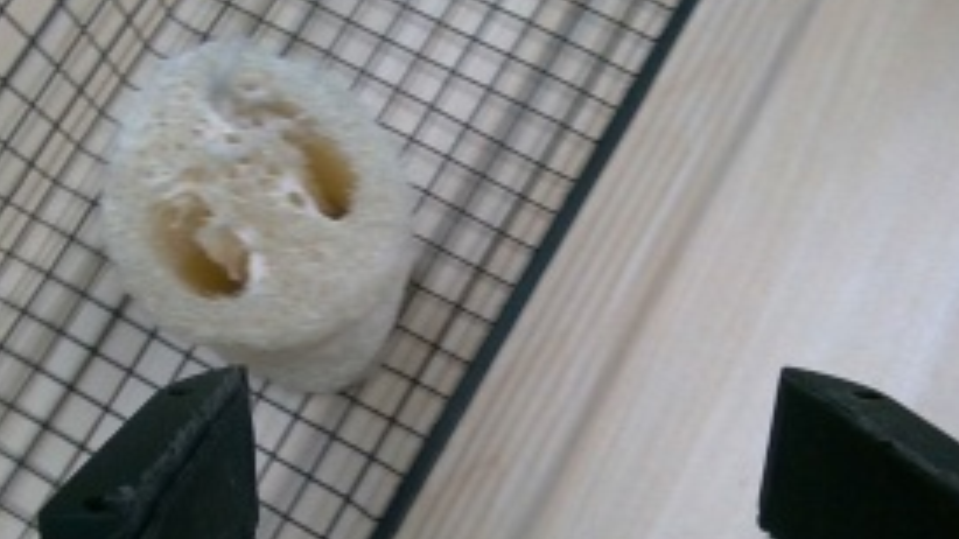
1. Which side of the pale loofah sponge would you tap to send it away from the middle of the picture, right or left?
right
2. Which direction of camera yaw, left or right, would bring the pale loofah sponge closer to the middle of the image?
left
